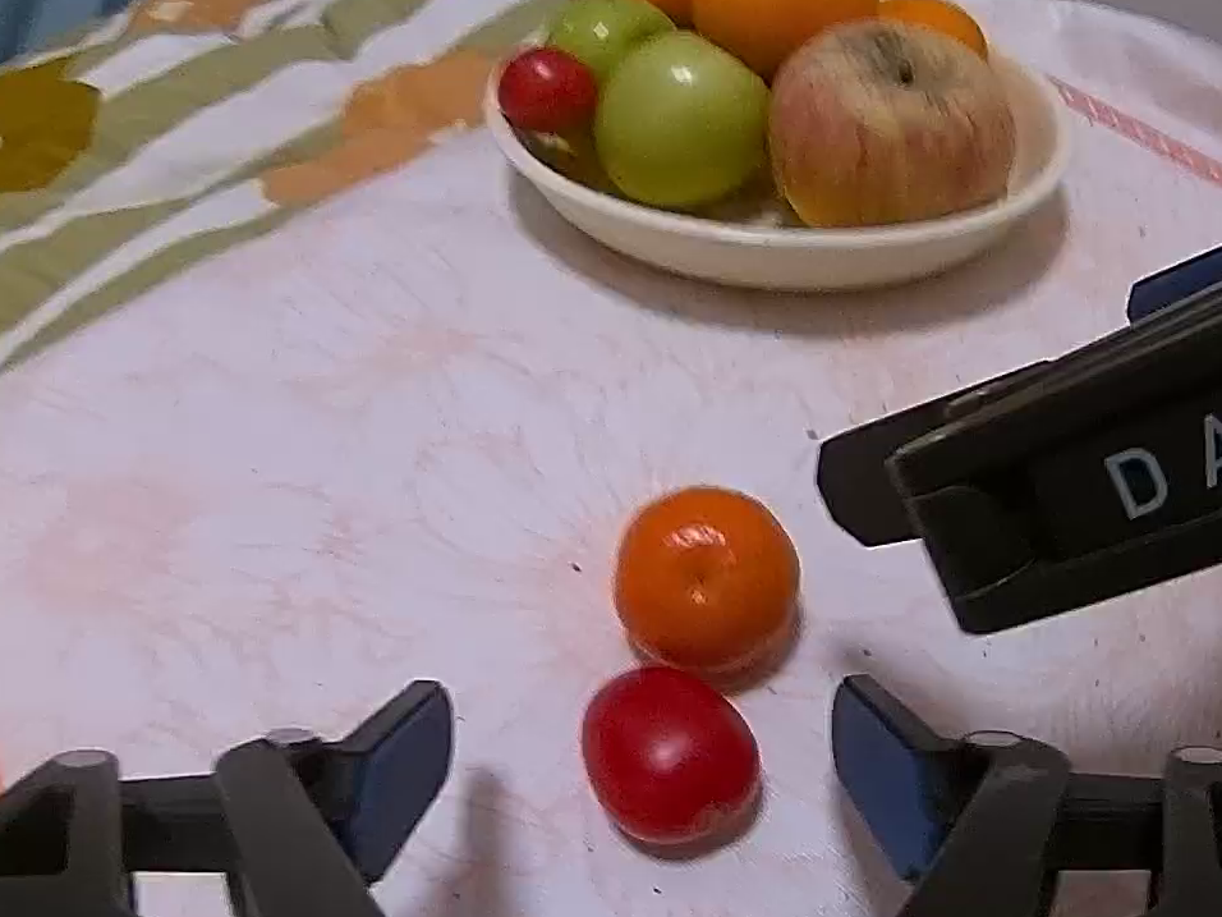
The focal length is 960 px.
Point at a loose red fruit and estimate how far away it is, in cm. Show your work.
Pixel: (670, 753)
Endpoints: (596, 797), (746, 722)
Size in the image = sqrt((746 - 596)^2 + (797 - 722)^2) = 168 px
Actual size: about 3.0 cm
Depth = focal length * actual size / size in the image = 960 * 3.0 / 168 = 17.1 cm
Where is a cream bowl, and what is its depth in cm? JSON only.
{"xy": [763, 248], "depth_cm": 23.9}
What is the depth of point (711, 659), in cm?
18.2
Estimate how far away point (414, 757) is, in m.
0.131
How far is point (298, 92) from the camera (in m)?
0.723
